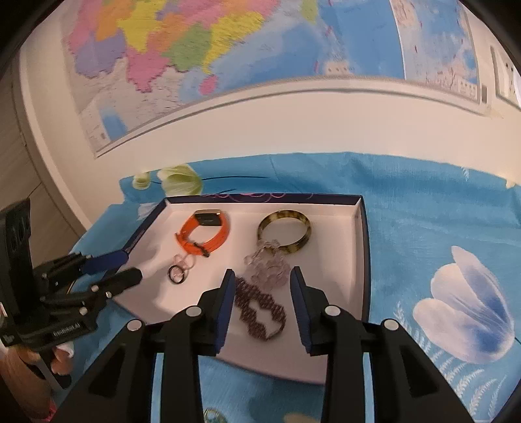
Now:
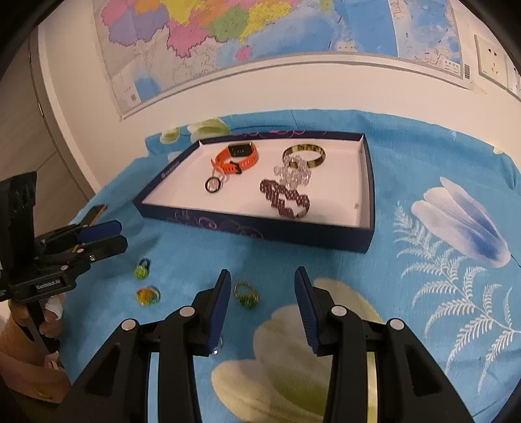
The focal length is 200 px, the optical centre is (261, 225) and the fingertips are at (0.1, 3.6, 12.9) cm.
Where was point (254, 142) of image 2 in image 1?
[225, 208]
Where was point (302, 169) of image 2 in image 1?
[279, 261]
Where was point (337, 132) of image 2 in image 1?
[327, 195]
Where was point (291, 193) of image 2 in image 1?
[265, 299]
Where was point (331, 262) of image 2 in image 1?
[307, 397]
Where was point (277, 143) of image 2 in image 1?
[253, 207]
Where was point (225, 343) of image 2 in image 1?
out of view
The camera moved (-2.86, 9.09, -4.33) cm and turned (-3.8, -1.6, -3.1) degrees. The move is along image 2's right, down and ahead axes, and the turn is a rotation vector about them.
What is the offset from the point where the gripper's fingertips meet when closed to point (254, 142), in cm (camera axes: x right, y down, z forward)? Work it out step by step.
In image 1: (225, 208)
Lens distortion: too large to triangulate
Depth by eye ~ 31.2 cm
Right of the camera ~ -1.1 cm
Down from the camera ~ -13.7 cm
From the fingertips = (right, down, depth) - fingertips = (-1.1, -13.7, 31.2) - (0.1, 3.6, 12.9) = (-1.2, -17.3, 18.3) cm
Would the fingertips close on that exact spot? no
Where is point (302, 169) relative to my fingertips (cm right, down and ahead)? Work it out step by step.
In image 1: (279, 261)
Lens distortion: small
With the camera's turn undone = (279, 261) rotated by (3.8, 1.6, 3.1) degrees = (283, 249)
Shift in y = 249 - 169 = 80 px
Pixels from centre = 249 - 225 = 24 px
Depth = (focal length * move down - pixels from centre * move ahead) / shift = (200 * 9.09 - 24 * (-4.33)) / 80 = (1818 - (-103.92)) / 80 = 1921.92 / 80 = 24.0 cm
Right of the camera ~ 5.1 cm
Down from the camera ~ -6.9 cm
From the fingertips = (right, down, depth) - fingertips = (5.1, -6.9, 24.0) - (0.1, 3.6, 12.9) = (5.0, -10.5, 11.1) cm
Would the fingertips close on that exact spot? no
